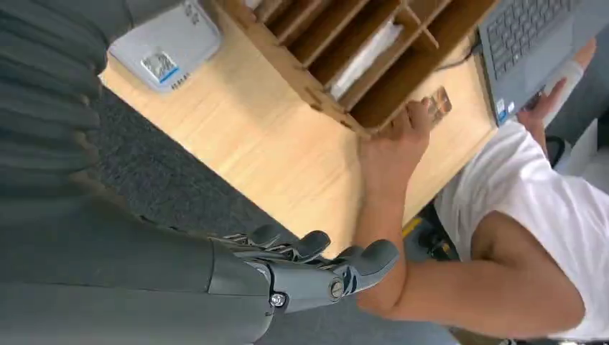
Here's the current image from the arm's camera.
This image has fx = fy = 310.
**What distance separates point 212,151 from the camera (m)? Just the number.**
0.362

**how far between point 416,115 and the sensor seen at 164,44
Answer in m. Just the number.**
0.331

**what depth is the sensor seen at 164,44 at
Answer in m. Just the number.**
0.269

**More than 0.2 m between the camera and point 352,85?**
Yes.

